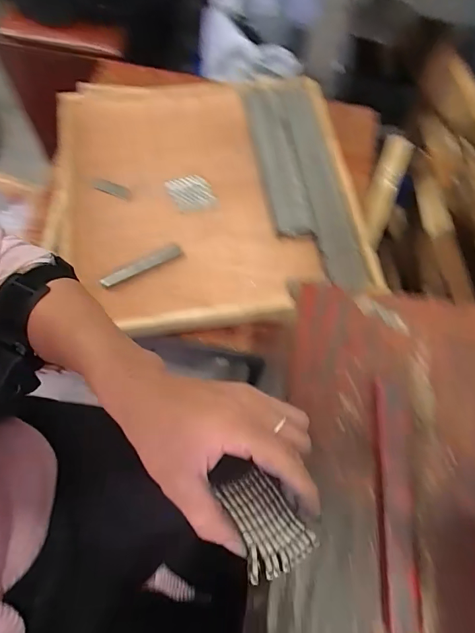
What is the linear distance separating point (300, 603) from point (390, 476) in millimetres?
95

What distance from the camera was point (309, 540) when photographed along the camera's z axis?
9.19 inches

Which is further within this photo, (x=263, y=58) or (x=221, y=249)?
(x=263, y=58)

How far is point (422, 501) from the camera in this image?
0.886 feet

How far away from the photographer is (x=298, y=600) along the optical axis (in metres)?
0.255

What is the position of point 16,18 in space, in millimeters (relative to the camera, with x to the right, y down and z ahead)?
(-515, -698, 974)

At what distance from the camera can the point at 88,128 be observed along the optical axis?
62.6 cm

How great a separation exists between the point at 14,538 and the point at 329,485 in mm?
285

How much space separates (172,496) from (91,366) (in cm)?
9.4

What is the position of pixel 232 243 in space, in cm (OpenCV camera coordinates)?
(-0.6, -10.1, 56.8)

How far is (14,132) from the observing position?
4.828ft

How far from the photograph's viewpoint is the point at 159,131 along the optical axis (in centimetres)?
62.5

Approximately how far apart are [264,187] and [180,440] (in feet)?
1.507

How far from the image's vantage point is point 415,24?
624 millimetres

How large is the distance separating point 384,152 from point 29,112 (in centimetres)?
90.8

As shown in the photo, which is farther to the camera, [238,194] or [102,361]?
[238,194]

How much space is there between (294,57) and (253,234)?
551 millimetres

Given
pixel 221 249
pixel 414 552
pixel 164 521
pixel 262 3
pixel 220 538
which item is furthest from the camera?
pixel 262 3

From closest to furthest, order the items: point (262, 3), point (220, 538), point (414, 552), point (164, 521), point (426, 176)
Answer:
point (220, 538) < point (414, 552) < point (164, 521) < point (426, 176) < point (262, 3)

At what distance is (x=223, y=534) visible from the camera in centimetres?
22.8

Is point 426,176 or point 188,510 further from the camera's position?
point 426,176

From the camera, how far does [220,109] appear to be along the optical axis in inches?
25.78

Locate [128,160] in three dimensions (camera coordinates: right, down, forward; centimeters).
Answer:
(-15.9, -22.9, 60.9)
